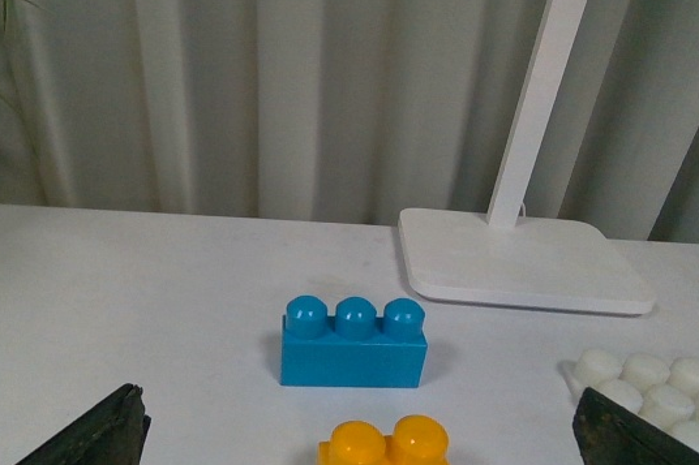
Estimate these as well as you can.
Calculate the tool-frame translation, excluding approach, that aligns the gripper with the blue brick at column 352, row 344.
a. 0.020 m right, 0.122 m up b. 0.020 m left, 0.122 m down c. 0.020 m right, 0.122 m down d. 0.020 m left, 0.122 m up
c
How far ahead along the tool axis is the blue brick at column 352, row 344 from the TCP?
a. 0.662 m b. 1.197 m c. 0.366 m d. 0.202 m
d
